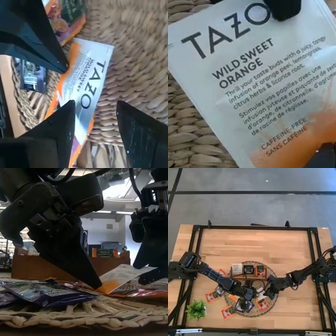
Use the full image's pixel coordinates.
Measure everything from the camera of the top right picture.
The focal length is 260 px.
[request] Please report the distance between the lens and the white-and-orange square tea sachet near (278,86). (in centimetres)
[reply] approximately 10.2cm
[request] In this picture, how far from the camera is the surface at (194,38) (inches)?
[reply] approximately 4.1in
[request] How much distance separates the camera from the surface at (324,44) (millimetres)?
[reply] approximately 105mm
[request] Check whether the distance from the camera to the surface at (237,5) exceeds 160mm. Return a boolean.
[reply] false
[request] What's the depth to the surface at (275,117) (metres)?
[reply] approximately 0.100m
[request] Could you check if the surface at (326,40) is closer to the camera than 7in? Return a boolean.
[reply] true
